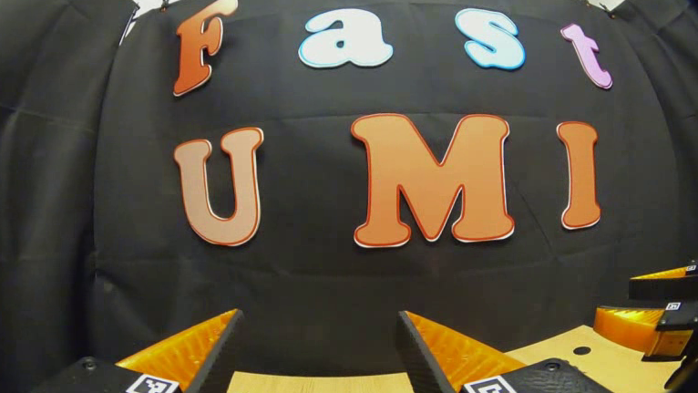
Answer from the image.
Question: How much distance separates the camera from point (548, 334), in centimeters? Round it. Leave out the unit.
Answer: 47

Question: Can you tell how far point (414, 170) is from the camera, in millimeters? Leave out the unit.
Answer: 531

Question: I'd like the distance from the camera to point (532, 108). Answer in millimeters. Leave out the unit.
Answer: 505

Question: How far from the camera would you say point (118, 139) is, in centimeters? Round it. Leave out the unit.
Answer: 60

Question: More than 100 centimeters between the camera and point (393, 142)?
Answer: no

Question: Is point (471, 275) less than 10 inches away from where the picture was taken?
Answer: no

